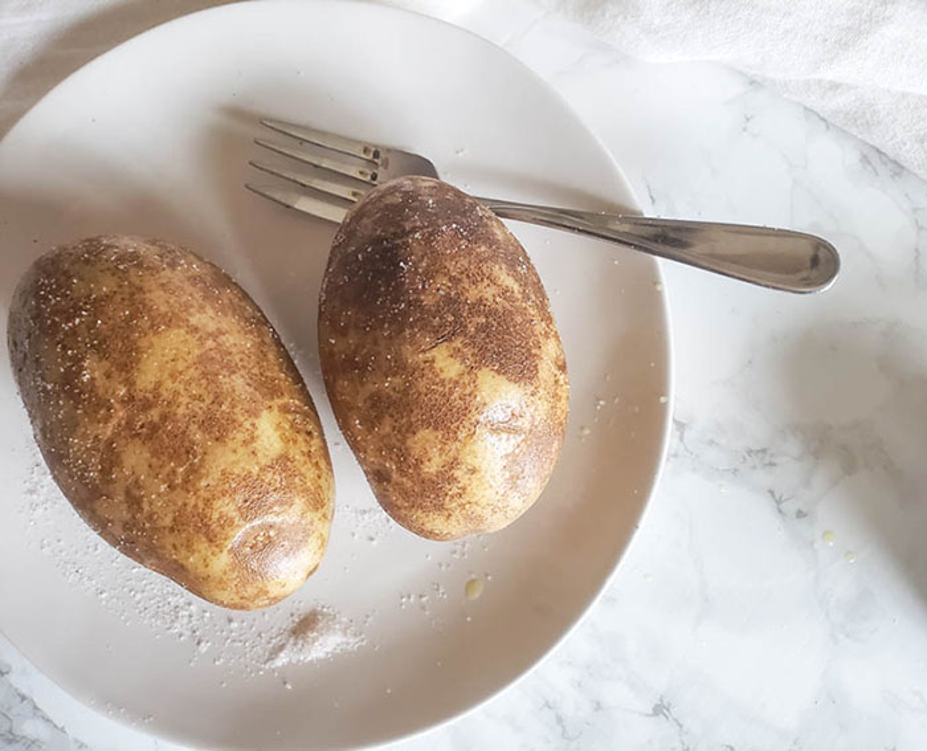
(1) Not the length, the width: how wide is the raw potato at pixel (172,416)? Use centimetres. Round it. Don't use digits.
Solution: Eight centimetres
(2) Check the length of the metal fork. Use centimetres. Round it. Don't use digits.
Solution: Nineteen centimetres
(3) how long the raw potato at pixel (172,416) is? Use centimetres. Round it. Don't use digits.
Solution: Twelve centimetres
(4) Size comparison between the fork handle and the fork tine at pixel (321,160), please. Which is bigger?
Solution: The fork handle
